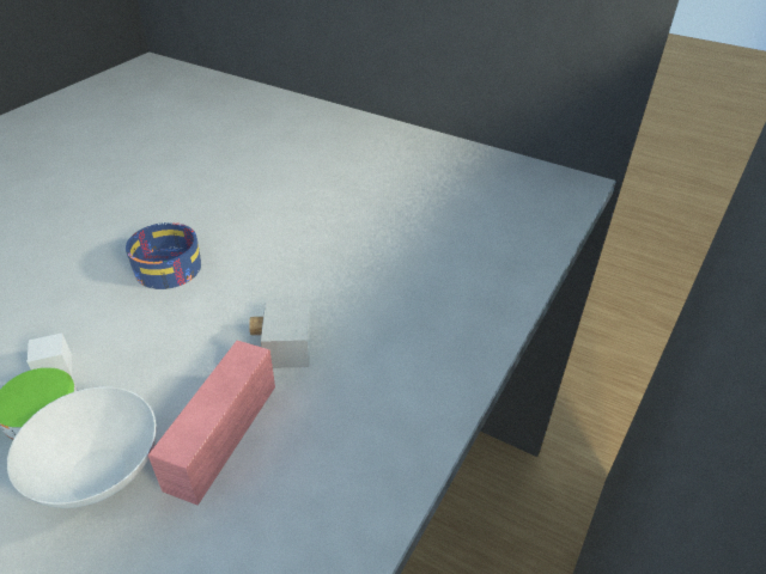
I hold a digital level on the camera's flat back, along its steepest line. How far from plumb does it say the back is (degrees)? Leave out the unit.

41

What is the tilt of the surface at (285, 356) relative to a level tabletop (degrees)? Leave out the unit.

90

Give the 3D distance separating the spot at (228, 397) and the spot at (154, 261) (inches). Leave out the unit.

13.9

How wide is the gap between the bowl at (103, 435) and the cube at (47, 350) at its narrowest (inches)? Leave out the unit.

3.4

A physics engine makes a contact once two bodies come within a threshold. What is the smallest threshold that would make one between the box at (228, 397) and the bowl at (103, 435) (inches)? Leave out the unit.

0.3

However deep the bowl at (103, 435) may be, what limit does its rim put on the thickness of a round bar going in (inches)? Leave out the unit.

5.4

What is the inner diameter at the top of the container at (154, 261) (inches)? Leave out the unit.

3.5

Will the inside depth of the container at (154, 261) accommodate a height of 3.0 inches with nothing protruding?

no

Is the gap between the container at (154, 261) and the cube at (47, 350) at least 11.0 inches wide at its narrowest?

no

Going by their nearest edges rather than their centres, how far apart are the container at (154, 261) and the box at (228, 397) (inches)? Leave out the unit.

8.1

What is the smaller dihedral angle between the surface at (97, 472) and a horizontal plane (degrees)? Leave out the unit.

0

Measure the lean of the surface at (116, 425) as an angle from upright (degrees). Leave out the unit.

45

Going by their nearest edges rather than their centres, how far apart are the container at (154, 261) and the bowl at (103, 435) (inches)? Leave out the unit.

8.8

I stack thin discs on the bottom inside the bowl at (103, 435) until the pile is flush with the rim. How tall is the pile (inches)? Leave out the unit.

2.1

